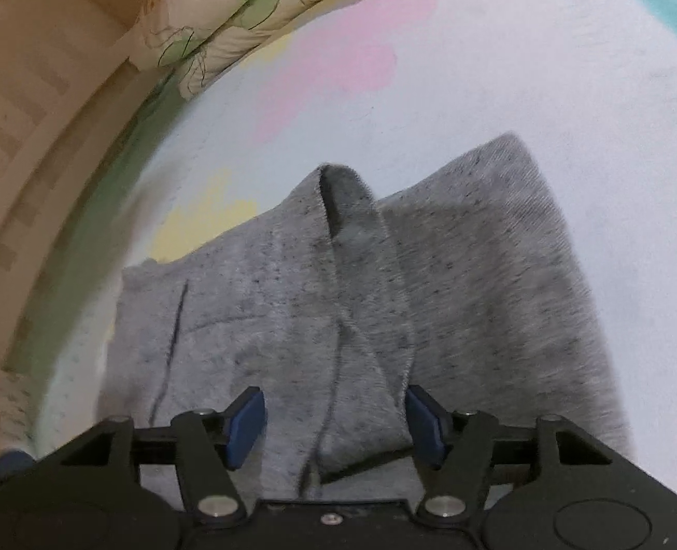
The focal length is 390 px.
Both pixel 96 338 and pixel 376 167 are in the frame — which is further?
pixel 96 338

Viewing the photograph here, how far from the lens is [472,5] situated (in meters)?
0.282

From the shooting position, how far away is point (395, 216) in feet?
0.607

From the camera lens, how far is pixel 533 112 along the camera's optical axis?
0.183 m

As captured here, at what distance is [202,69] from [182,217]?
1.527 ft

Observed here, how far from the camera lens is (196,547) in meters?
0.043

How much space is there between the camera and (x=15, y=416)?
44.5cm

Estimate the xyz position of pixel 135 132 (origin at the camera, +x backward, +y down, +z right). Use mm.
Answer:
(-925, -413, -562)

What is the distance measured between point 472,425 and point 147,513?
73 mm

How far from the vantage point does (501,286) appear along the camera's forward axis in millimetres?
143

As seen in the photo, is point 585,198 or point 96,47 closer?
point 585,198

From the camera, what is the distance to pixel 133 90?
0.930 m

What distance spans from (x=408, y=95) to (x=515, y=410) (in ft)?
0.751

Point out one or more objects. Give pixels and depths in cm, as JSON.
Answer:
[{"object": "pants", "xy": [505, 273], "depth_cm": 14.4}]

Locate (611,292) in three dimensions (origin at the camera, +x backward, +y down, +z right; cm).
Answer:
(-11.7, 0.4, 10.1)

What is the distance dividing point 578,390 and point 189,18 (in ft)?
2.572

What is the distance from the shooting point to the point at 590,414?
10.1cm

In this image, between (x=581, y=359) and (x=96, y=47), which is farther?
(x=96, y=47)
